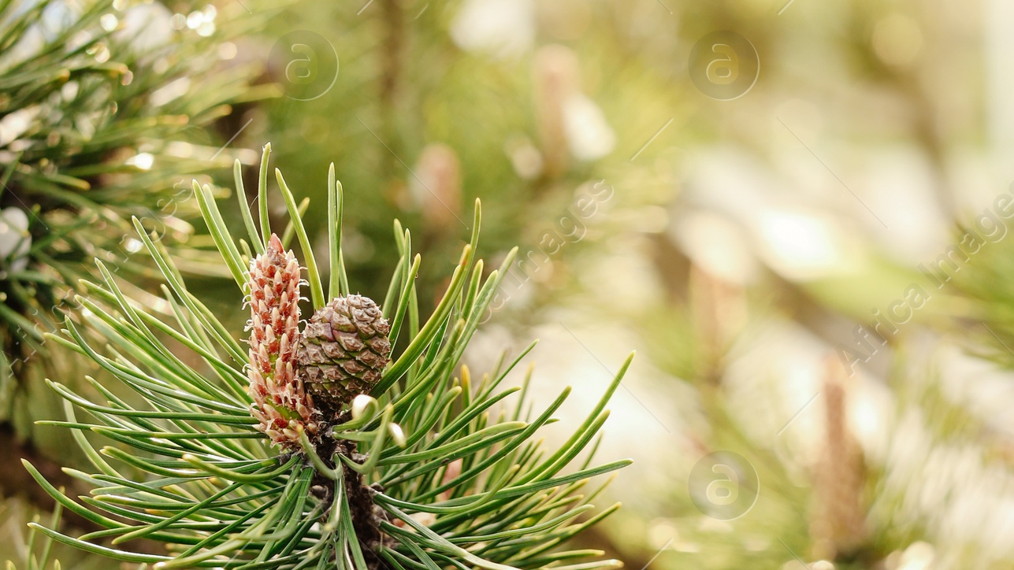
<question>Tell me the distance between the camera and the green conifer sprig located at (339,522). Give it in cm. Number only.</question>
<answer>20.4</answer>
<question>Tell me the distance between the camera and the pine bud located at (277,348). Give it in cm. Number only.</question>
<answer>20.6</answer>
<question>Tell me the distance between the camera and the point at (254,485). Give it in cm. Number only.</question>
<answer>21.1</answer>
